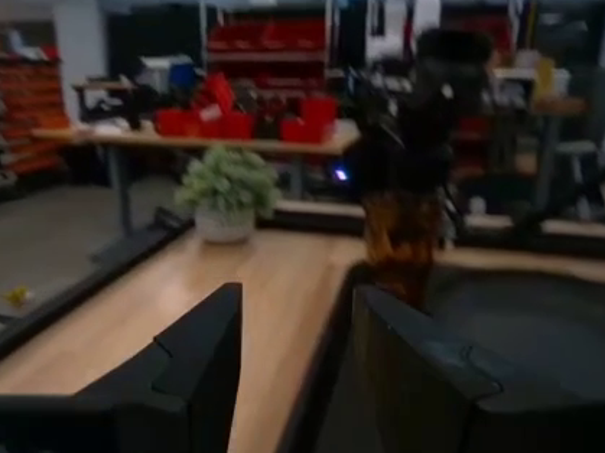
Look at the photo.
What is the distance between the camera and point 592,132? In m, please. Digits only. 2.323
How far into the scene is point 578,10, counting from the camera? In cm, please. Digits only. 409.8
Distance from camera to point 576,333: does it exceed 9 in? yes
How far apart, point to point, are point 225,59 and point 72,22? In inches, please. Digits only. 70.8
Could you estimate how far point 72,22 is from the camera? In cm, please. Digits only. 483.9
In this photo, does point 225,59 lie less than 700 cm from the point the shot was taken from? yes
